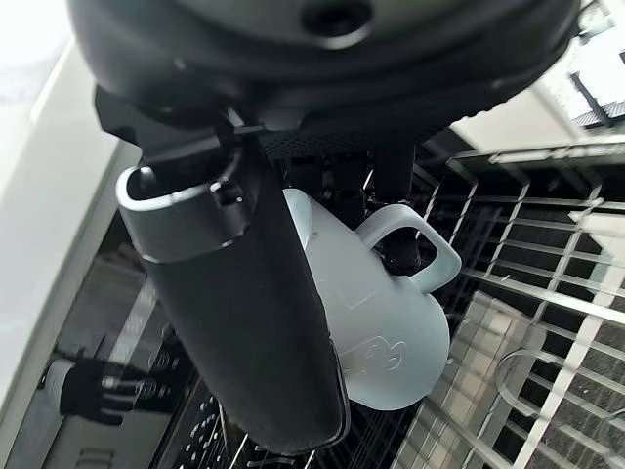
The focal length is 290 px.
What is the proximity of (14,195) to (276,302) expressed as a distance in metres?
0.177

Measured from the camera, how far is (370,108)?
5.3cm

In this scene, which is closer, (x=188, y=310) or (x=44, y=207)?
(x=188, y=310)

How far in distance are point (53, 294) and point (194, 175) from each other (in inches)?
6.60

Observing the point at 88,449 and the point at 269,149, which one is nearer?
the point at 269,149

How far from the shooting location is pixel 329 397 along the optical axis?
7.7 cm

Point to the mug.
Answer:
[383, 314]

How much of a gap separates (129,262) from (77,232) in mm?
32

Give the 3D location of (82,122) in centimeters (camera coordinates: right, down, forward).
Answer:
(-12.2, -6.4, 15.6)

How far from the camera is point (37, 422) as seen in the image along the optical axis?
0.170 metres

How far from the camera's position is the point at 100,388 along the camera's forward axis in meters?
0.192

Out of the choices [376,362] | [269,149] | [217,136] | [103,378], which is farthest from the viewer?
[103,378]

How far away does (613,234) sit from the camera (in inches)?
7.69

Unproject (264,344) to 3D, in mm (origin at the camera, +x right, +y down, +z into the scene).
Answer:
(-10, 22, 63)

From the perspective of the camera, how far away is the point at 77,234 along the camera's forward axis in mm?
163

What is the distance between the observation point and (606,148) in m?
0.190

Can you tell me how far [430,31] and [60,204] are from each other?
0.193 m

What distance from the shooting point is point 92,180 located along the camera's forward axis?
0.161m
